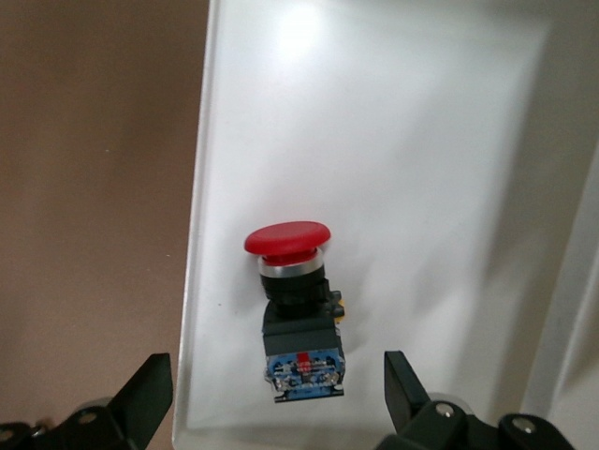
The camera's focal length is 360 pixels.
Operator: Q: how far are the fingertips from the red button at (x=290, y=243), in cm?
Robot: 5.3 cm, roughly.
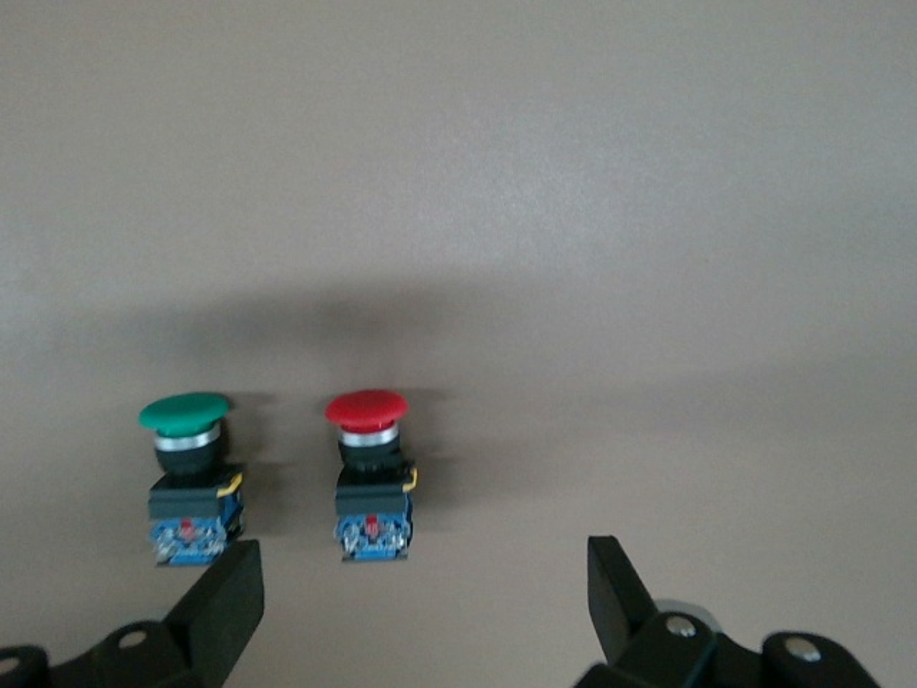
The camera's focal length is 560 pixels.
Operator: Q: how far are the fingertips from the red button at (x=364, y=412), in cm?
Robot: 10.5 cm, roughly.
